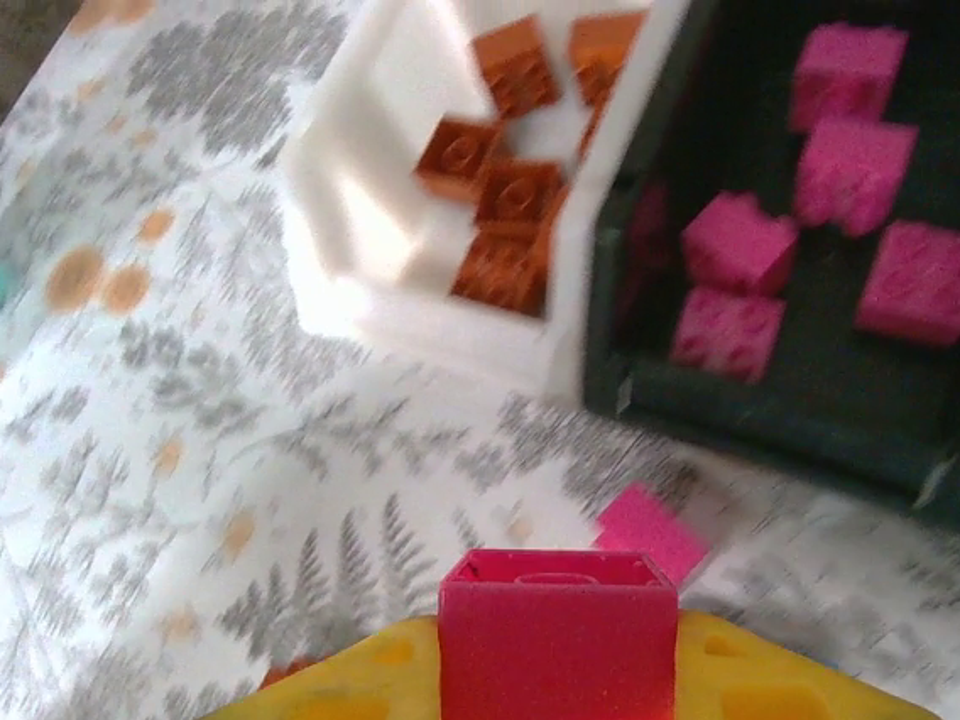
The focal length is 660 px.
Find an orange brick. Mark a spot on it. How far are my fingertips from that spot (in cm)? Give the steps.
Where the fingertips would meet: at (554, 656), depth ≈ 9.3 cm
Orange brick: at (512, 60), depth ≈ 27.6 cm
Ahead = object depth − fingertip depth = 27.6 − 9.3 = 18.3 cm
Right of the fingertips ≈ -1.5 cm
Down from the fingertips ≈ -18.1 cm
Straight-line distance = √(ahead² + right² + down²) = √(18.3² + (-1.5)² + (-18.1)²) = 25.8 cm
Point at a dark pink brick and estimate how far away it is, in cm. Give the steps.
Pixel: (847, 68)
Edge pixels: (794, 75), (892, 83)
Apparent size = √((892 − 794)² + (83 − 75)²) = 98 px
Physical size ≈ 3.3 cm
Distance from the camera = focal length × physical size ÷ apparent size = 660 × 3.3 ÷ 98 = 22.2 cm
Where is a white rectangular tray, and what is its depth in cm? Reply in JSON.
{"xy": [377, 245], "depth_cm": 27.5}
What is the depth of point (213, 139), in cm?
36.4
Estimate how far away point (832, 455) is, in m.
0.19
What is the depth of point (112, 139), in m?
0.39
